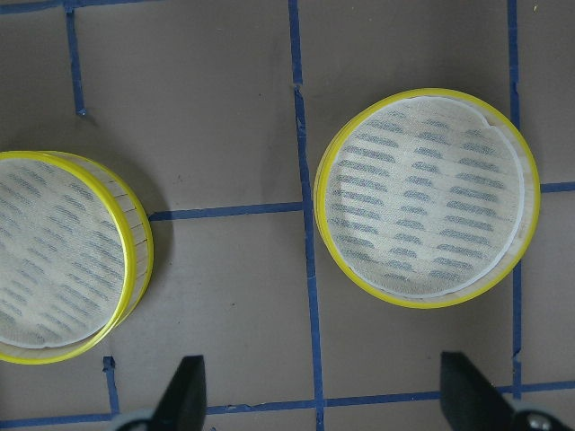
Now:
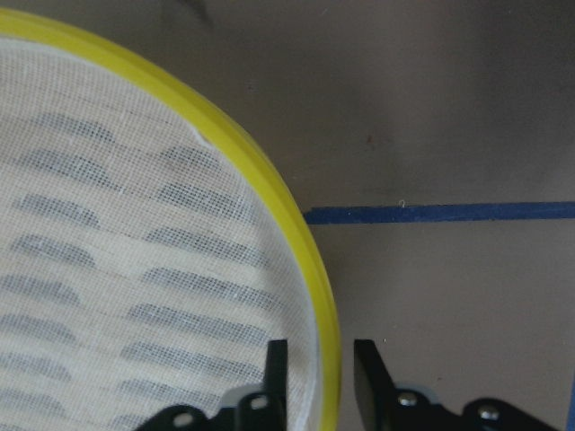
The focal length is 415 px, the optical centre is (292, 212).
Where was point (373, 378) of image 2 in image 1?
on the gripper
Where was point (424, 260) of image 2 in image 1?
[213, 237]
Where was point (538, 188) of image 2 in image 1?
[265, 196]
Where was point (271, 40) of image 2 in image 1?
[126, 134]
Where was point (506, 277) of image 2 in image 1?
[258, 244]
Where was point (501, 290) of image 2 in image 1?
[257, 251]
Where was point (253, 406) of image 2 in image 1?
on the gripper
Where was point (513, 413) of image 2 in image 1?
on the gripper
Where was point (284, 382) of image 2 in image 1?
on the gripper
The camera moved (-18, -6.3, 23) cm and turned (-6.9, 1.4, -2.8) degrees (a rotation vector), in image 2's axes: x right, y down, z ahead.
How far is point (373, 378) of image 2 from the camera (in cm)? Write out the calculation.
Same point in image 1: it moves with the camera, so can't triangulate
Depth ~ 12.8 cm
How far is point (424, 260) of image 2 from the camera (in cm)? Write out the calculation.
Same point in image 1: (213, 237)
Lens distortion: small
Corrected for the turn = (213, 237) rotated by (6.9, -1.4, 2.8) degrees = (202, 183)
Disparity in x = 202 - 424 = -222 px
Pixels from centre = 202 - 292 = -90 px
Depth = (focal length * move right - pixels from centre * move ahead) / disparity = (415 * (-18) - (-90) * 23) / (-222) = (-7470 - (-2070)) / (-222) = -5400 / (-222) = 24.3 cm
